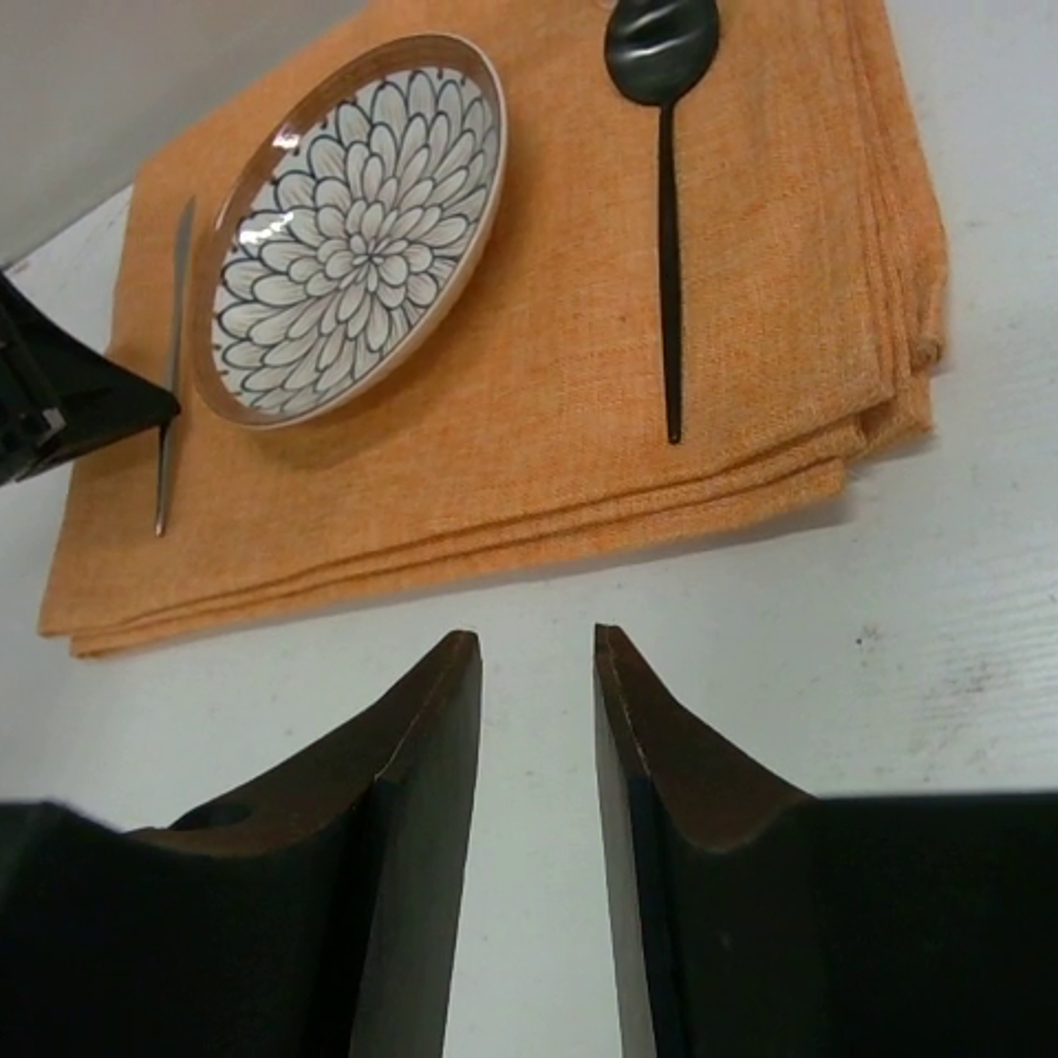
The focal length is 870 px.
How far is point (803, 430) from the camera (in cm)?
25.7
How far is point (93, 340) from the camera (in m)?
0.615
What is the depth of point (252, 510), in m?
0.416
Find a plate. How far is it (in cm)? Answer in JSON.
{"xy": [353, 221], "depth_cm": 44.3}
